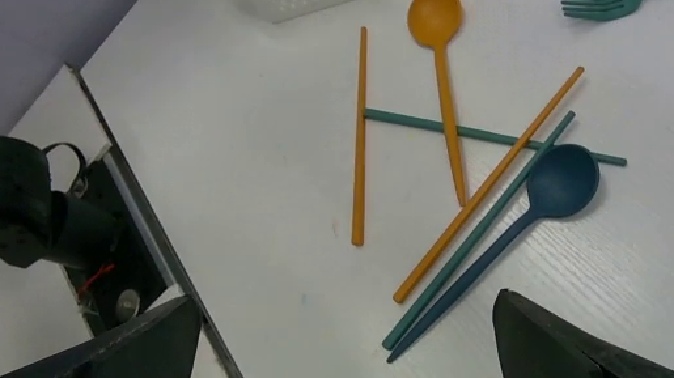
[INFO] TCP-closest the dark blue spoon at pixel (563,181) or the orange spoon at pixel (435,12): the dark blue spoon
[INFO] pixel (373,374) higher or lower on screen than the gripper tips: lower
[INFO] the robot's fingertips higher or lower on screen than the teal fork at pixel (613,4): lower
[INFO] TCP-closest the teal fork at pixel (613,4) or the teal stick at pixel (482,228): the teal stick
